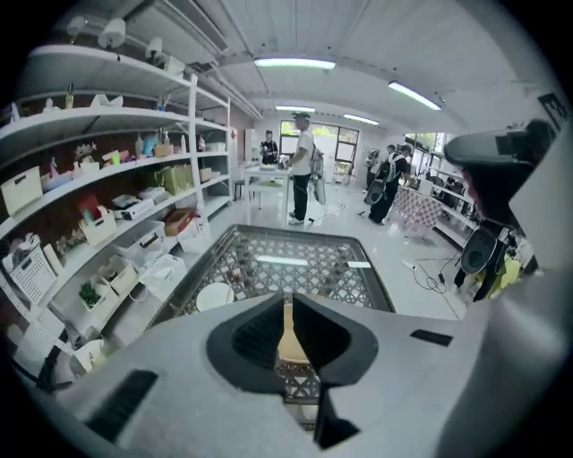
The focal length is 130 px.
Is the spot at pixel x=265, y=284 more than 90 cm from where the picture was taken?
no
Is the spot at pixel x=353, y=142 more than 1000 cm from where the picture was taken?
no
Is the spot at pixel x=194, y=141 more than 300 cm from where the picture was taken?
no
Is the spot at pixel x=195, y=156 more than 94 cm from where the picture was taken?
yes
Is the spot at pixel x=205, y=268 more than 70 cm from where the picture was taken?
no
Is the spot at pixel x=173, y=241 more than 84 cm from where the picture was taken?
yes
